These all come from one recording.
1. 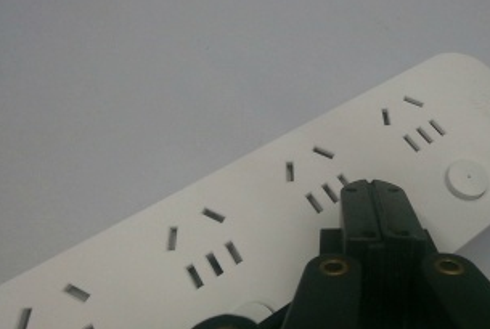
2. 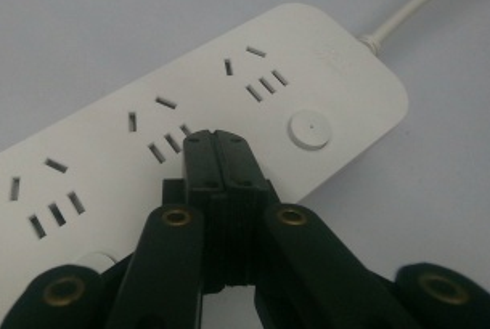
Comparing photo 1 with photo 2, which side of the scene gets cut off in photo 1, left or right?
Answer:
right
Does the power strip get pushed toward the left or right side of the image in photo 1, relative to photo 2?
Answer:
right
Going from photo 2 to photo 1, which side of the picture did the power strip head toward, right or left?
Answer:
right
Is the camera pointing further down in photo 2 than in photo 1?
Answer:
yes
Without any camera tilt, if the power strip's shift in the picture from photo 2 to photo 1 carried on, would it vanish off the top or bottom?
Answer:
bottom
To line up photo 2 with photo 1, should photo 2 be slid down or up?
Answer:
down
